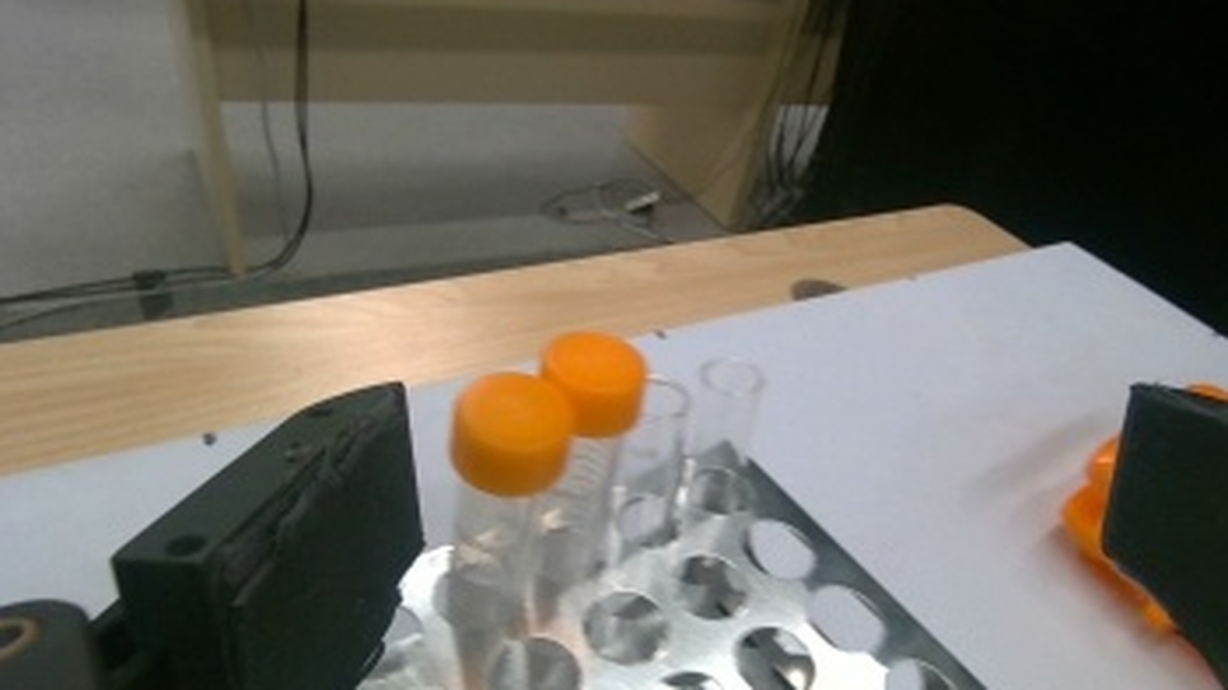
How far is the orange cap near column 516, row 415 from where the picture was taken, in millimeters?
129 millimeters.

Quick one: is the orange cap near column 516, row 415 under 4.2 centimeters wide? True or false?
True.

